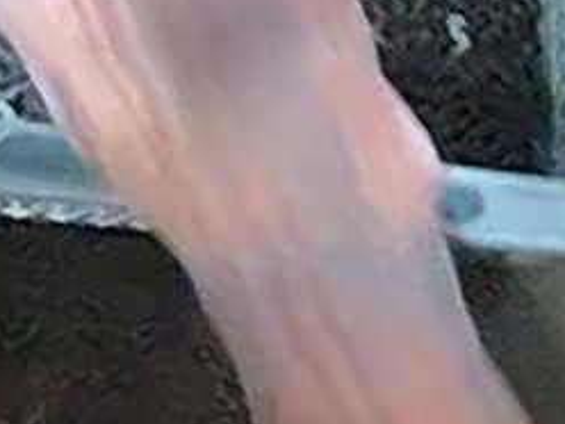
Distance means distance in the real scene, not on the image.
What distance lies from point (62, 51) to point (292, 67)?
4.9 cm

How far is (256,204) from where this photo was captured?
0.957ft

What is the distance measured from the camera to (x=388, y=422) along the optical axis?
0.293 metres

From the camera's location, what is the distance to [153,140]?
299 millimetres

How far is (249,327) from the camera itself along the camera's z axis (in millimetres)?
309

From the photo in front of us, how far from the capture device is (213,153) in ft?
0.956

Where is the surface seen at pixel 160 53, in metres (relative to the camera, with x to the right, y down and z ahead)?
(-0.024, -0.032, 0.286)

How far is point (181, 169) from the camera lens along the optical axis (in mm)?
298

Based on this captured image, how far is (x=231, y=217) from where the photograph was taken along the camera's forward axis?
29.7 centimetres

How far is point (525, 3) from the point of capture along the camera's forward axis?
547 mm

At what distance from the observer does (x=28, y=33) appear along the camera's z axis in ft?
1.008

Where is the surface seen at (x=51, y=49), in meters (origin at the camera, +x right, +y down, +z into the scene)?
(-0.048, -0.034, 0.306)

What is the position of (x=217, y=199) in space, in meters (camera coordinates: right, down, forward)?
(-0.013, -0.003, 0.296)
